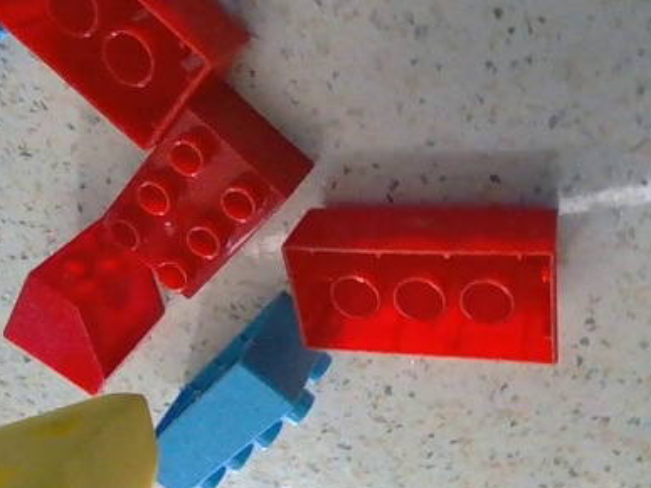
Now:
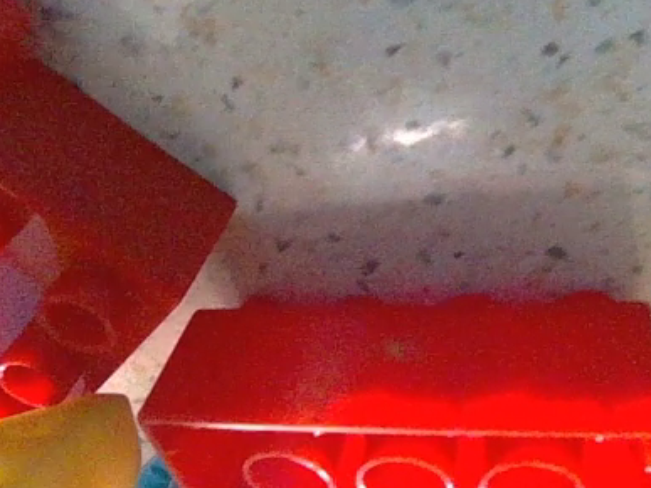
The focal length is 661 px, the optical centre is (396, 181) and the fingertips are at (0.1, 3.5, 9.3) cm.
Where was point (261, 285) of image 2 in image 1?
[333, 195]
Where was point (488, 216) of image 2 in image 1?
[458, 154]
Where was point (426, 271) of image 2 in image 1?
[424, 188]
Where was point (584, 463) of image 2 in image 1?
[514, 285]
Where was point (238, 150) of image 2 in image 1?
[331, 111]
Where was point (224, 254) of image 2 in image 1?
[313, 177]
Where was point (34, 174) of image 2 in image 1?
[228, 127]
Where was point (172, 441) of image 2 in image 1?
[296, 263]
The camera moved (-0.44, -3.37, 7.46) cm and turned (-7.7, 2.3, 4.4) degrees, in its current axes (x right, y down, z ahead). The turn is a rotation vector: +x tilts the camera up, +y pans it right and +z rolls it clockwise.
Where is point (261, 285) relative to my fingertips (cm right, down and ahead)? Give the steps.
Match in image 1: (333, 195)
Lens distortion: small
Without the rotation = (333, 195) rotated by (7.7, -2.3, -4.4) degrees = (303, 112)
Disparity in y = 112 - 285 = -173 px
Pixels from centre = 112 - 181 = -69 px
Depth = (focal length × move down - pixels from centre × move ahead) / disparity = (661 × (-3.37) - (-69) × 7.46) / (-173) = (-2227.57 - (-514.74)) / (-173) = -1712.83 / (-173) = 9.9 cm
Right of the camera = (x - centre x) × depth / focal length = (261 - 396) × 9.9 / 661 = -2.0 cm
Down from the camera = (y - centre y) × depth / focal length = (285 - 181) × 9.9 / 661 = 1.6 cm
Offset = (right, down, depth) - fingertips = (-2.0, 1.6, 9.9) - (0.1, 3.5, 9.3) = (-2.1, -1.9, 0.6) cm
If I closed now, would that point be between the fingertips? maybe
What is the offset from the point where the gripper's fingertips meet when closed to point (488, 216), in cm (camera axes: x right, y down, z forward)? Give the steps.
Match in image 1: (458, 154)
Lens distortion: small
Without the rotation = (458, 154) rotated by (7.7, -2.3, -4.4) degrees = (426, 61)
Disparity in y = 61 - 216 = -155 px
Pixels from centre = 61 - 181 = -120 px
Depth = (focal length × move down - pixels from centre × move ahead) / disparity = (661 × (-3.37) - (-120) × 7.46) / (-155) = (-2227.57 - (-895.2)) / (-155) = -1332.37 / (-155) = 8.6 cm
Right of the camera = (x - centre x) × depth / focal length = (488 - 396) × 8.6 / 661 = 1.2 cm
Down from the camera = (y - centre y) × depth / focal length = (216 - 181) × 8.6 / 661 = 0.5 cm
Offset = (right, down, depth) - fingertips = (1.2, 0.5, 8.6) - (0.1, 3.5, 9.3) = (1.1, -3.0, -0.7) cm
If I closed now, would that point be between the fingertips? no
